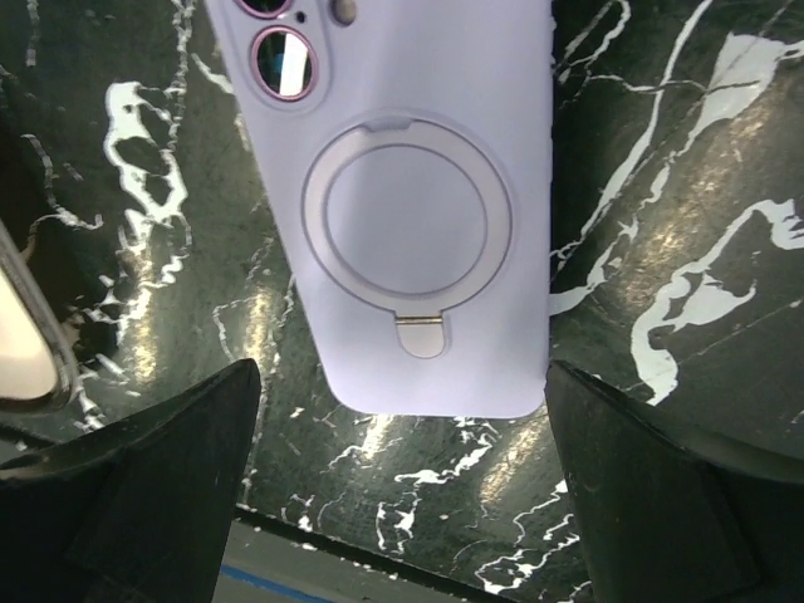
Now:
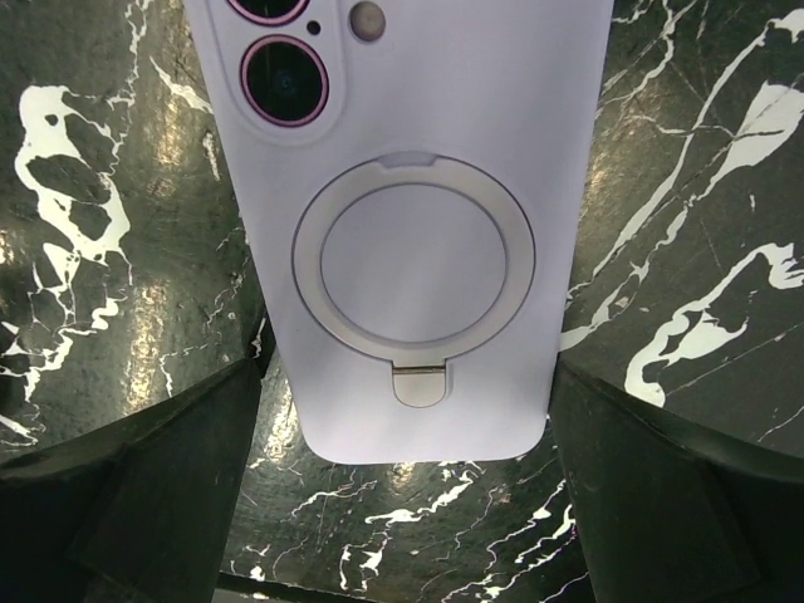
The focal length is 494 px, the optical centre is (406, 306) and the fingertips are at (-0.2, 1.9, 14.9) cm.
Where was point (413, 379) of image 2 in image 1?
[414, 330]
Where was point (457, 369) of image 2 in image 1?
[453, 321]
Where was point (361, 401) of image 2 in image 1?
[372, 350]
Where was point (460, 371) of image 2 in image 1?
[456, 323]
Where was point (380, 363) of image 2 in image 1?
[384, 313]
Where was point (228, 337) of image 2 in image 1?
[265, 291]
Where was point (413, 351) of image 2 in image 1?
[412, 302]
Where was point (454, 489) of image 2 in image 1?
[474, 452]
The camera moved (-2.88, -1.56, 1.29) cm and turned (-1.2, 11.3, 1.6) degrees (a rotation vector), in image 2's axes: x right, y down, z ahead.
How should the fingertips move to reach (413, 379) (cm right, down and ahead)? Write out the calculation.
In image 1: (414, 330)
Lens distortion: small
Corrected for the turn = (414, 330) rotated by (1.2, -11.3, -1.6) degrees = (316, 321)
Parallax in x = 316 - 413 = -97 px
Pixels from centre = 316 - 406 = -90 px
Depth = (focal length × move right - pixels from centre × move ahead) / parallax = (494 × (-2.88) - (-90) × 1.29) / (-97) = (-1422.72 - (-116.1)) / (-97) = -1306.62 / (-97) = 13.5 cm
Right of the camera = (x - centre x) × depth / focal length = (413 - 406) × 13.5 / 494 = 0.2 cm
Down from the camera = (y - centre y) × depth / focal length = (379 - 306) × 13.5 / 494 = 2.0 cm
Offset = (right, down, depth) - fingertips = (0.2, 2.0, 13.5) - (-0.2, 1.9, 14.9) = (0.4, 0.1, -1.4) cm
Between the fingers? maybe
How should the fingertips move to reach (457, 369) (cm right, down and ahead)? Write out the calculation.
In image 1: (453, 321)
Lens distortion: small
Corrected for the turn = (453, 321) rotated by (1.2, -11.3, -1.6) degrees = (356, 311)
Parallax in x = 356 - 457 = -101 px
Pixels from centre = 356 - 406 = -50 px
Depth = (focal length × move right - pixels from centre × move ahead) / parallax = (494 × (-2.88) - (-50) × 1.29) / (-101) = (-1422.72 - (-64.5)) / (-101) = -1358.22 / (-101) = 13.4 cm
Right of the camera = (x - centre x) × depth / focal length = (457 - 406) × 13.4 / 494 = 1.4 cm
Down from the camera = (y - centre y) × depth / focal length = (369 - 306) × 13.4 / 494 = 1.7 cm
Offset = (right, down, depth) - fingertips = (1.4, 1.7, 13.4) - (-0.2, 1.9, 14.9) = (1.6, -0.2, -1.5) cm
Between the fingers? maybe
